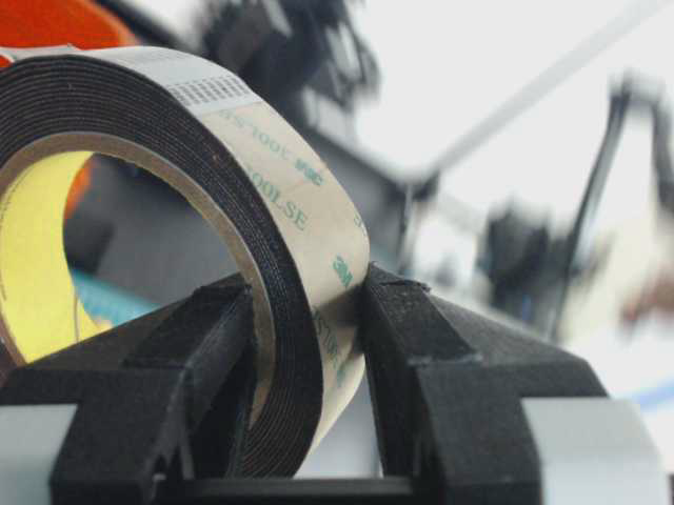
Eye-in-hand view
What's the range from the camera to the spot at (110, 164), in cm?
The spot at (110, 164) sits about 70.0 cm away.

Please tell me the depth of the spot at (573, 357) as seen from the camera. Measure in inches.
Estimated at 3.9 in.

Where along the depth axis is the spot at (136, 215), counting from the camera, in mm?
About 691 mm from the camera.

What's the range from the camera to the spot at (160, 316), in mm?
Estimated at 132 mm.

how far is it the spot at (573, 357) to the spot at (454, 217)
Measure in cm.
~88.7 cm

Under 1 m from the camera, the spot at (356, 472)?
yes

